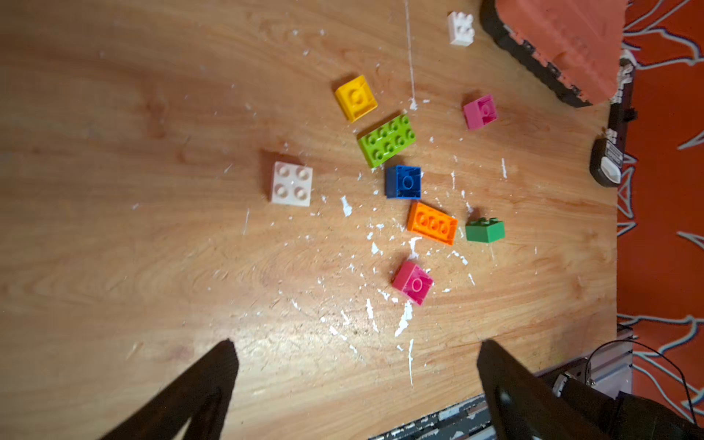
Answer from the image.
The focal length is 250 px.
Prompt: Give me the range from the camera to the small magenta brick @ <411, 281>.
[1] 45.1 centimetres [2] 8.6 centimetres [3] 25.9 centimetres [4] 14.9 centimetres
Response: 3

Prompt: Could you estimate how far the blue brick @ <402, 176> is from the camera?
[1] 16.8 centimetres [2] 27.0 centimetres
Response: 2

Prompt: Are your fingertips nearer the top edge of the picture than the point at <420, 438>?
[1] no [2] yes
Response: 2

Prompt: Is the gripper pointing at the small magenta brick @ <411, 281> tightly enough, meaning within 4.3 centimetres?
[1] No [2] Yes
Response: 1

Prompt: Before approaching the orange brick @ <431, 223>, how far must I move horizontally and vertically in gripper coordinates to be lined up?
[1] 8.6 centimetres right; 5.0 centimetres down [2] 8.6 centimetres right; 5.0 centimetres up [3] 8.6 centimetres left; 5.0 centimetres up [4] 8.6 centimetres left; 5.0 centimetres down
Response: 1

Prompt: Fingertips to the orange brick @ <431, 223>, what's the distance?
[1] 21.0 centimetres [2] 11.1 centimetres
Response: 1

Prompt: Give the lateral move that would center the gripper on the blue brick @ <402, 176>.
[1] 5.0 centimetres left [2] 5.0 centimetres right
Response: 2

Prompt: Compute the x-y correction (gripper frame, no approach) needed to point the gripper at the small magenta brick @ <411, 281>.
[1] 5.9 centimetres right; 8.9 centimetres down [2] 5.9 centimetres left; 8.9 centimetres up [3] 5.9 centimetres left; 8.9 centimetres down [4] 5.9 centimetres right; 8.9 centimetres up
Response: 1

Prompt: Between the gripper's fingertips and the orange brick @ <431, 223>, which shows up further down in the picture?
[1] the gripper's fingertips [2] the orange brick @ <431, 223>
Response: 1

